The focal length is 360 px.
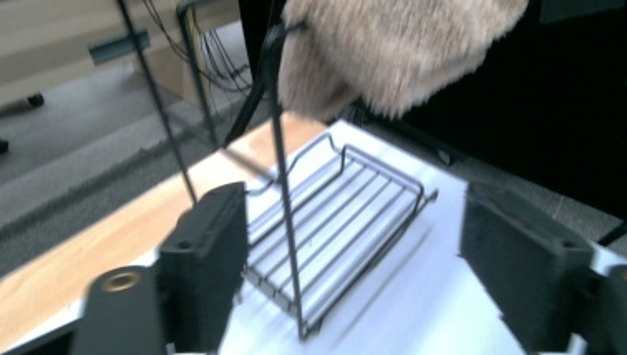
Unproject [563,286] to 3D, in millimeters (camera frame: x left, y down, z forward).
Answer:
(-45, 20, 63)

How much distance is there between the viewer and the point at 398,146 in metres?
1.373

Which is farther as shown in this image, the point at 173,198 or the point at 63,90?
the point at 63,90

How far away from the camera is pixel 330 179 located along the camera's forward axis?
1.484ft

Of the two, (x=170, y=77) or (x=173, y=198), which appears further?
(x=170, y=77)

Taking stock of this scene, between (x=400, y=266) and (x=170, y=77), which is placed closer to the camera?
(x=400, y=266)

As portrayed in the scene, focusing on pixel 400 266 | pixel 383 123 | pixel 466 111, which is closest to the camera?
pixel 400 266

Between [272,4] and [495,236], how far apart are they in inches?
52.40

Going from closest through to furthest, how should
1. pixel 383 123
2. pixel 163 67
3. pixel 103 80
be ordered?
pixel 383 123 < pixel 163 67 < pixel 103 80

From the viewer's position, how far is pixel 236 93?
5.779ft

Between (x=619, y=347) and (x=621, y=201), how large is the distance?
1385 mm

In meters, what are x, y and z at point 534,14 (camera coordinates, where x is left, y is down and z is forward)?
(-0.569, -0.420, 0.921)

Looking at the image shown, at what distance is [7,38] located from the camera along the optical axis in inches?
40.89

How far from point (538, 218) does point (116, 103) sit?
1.914 m

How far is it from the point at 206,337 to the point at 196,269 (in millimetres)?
15

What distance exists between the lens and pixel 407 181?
1.478 feet

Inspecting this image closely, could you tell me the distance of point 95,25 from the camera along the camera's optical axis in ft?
3.891

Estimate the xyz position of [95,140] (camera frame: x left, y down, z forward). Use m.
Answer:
(0.900, -0.154, 1.491)

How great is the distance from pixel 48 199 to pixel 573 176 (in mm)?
1755

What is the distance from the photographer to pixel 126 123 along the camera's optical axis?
1578mm

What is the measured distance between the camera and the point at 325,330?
1.033ft

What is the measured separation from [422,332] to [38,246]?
1.238m

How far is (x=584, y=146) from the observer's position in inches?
41.60
